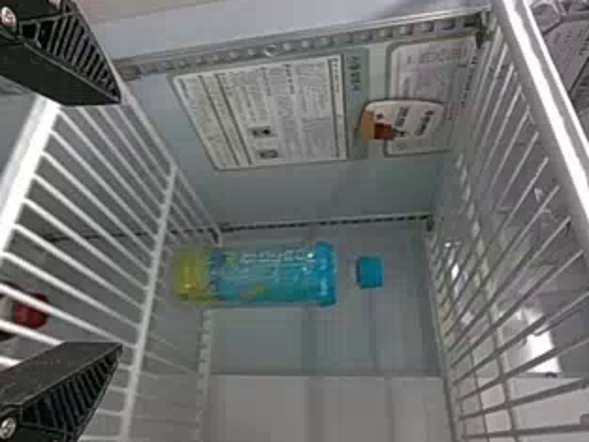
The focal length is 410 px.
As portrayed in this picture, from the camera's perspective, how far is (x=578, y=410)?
1.402 feet

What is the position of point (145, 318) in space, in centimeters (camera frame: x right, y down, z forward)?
(-12.7, 8.4, 34.2)

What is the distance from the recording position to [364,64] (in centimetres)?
32.3

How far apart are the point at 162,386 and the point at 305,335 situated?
0.191 metres

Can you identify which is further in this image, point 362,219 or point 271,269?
point 362,219

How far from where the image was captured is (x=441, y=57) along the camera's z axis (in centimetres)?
31.7

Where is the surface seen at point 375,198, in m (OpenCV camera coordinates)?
(0.096, -0.027, 0.495)

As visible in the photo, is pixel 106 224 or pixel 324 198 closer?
pixel 324 198

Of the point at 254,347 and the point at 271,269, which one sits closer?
the point at 271,269

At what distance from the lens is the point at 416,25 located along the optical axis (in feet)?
0.952

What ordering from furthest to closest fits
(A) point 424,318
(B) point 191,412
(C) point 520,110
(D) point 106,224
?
(D) point 106,224 → (A) point 424,318 → (B) point 191,412 → (C) point 520,110

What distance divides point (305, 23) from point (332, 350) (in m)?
0.373

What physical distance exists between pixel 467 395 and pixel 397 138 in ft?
0.820

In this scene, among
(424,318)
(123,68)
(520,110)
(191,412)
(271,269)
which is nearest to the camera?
(520,110)

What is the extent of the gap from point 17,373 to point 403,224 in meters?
0.473

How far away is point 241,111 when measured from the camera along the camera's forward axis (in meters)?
0.368

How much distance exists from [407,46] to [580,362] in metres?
0.393

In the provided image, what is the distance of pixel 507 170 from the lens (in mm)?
275

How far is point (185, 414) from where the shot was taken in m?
0.433

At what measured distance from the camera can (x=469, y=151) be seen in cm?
34.0

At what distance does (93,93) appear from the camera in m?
0.147

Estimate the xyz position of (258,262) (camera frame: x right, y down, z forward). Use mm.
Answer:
(-35, 39, 388)

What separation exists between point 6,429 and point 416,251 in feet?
1.634
